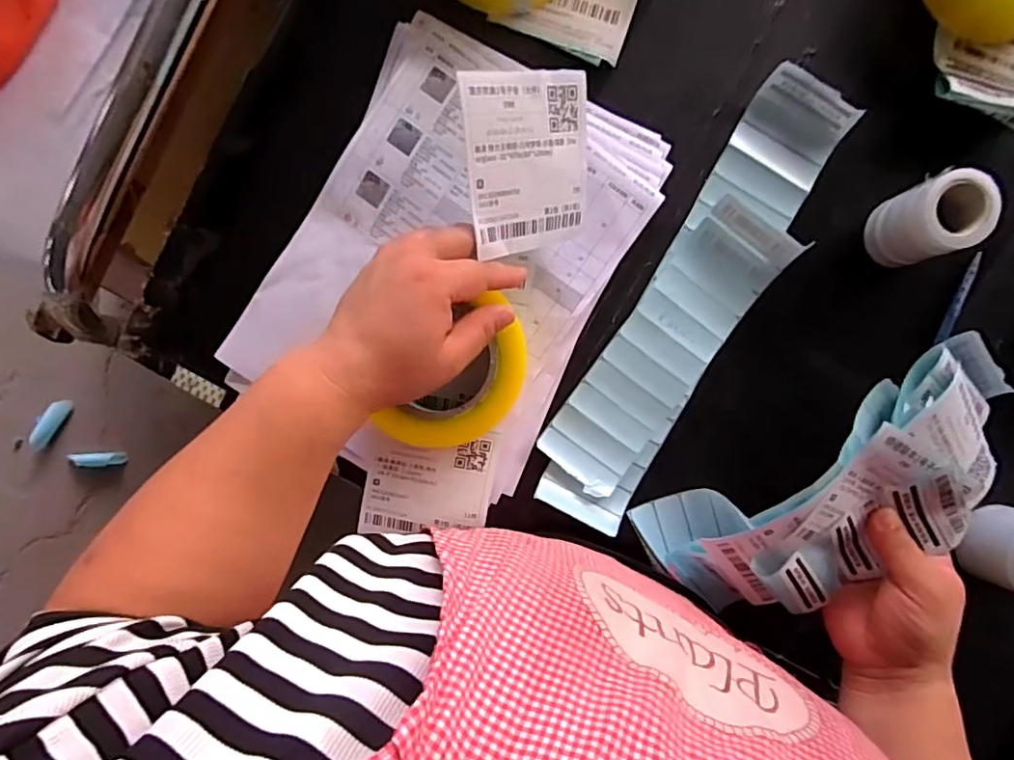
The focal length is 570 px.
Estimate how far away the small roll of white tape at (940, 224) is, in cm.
40.2
